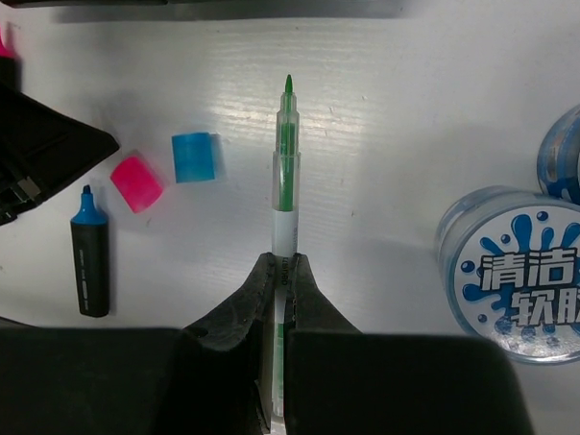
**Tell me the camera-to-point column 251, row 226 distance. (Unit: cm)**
It's about 24.6 cm away.

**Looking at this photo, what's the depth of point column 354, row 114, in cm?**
Approximately 21.5 cm.

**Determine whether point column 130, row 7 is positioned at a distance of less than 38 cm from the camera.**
Yes.

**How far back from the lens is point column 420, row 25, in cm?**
The depth is 19.7 cm.

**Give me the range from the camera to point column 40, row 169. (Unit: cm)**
21.0 cm, roughly.

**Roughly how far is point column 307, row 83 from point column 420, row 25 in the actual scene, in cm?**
About 6.8 cm.

